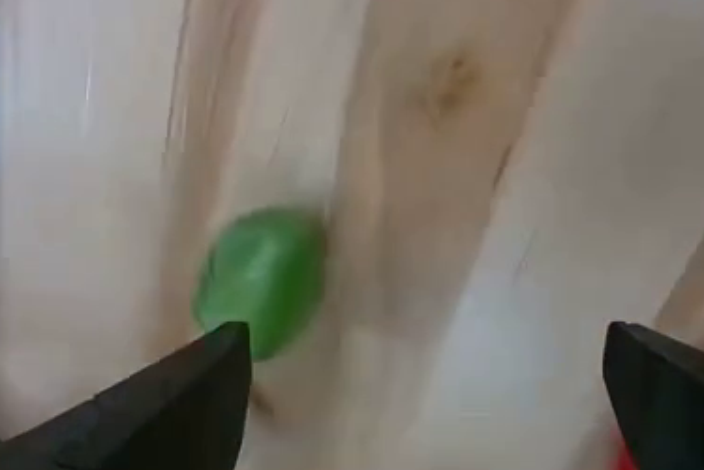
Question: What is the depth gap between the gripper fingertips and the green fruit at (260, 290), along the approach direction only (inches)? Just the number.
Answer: 1.3

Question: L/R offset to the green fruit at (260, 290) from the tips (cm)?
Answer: left by 3.7

